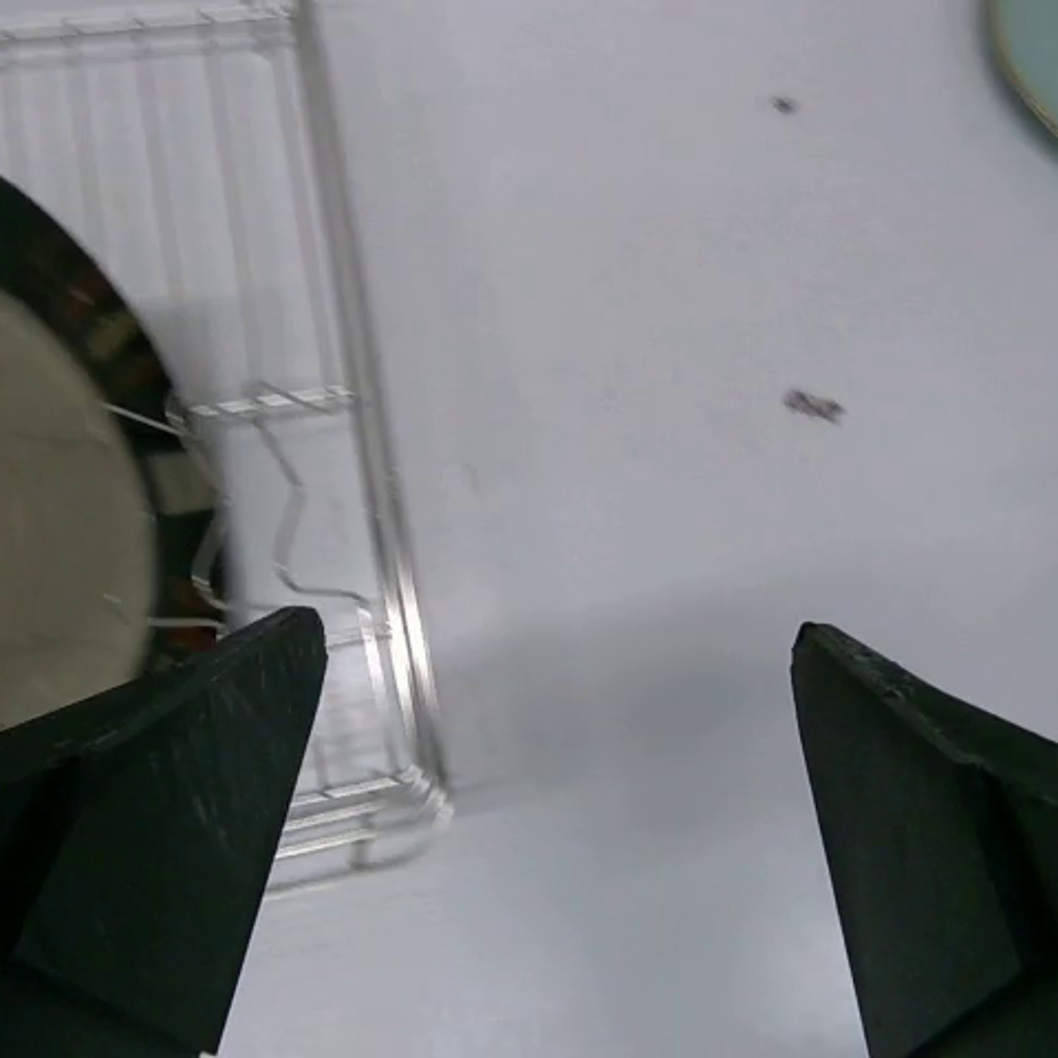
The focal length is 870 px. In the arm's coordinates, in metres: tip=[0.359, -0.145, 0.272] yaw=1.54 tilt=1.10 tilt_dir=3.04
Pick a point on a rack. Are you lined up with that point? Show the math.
Rack: pixel (175, 131)
Going straight down, the gripper lands at: (499, 688)
Error right in the image ≈ -0.165 m
Error up in the image ≈ 0.261 m
Image right, in the arm's axes = (cos(yaw), sin(yaw)) = (cos(1.54), sin(1.54)) = (0.031, 1.000)
Image up, in the arm's axes = (-sin(yaw), cos(yaw)) = (-1.000, 0.031)
Move = error right * image right + error up * image up = -0.165 * (0.031, 1.000) + 0.261 * (-1.000, 0.031) = (-0.266, -0.157) m
Goal = tip + move = (0.359, -0.145) + (-0.266, -0.157) = (0.093, -0.302) m
Distance to move = sqrt((-0.266)^2 + (-0.157)^2) = 0.309 m
Lined up (within 0.02 m)? 0.309 >= 0.02, so no
